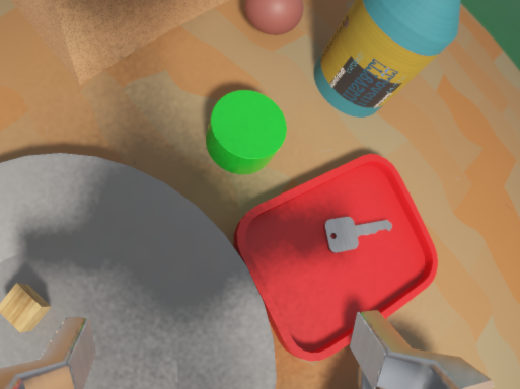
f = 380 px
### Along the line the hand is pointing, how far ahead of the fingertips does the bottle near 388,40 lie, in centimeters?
~7.1 centimeters.

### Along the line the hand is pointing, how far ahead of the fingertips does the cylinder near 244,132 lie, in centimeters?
~9.0 centimeters.

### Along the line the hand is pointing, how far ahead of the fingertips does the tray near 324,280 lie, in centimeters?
~7.4 centimeters.

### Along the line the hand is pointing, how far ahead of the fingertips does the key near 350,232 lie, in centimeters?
~8.7 centimeters.

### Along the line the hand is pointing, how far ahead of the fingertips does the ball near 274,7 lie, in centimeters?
~13.2 centimeters.

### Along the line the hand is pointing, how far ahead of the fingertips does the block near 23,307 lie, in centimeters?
~3.4 centimeters.

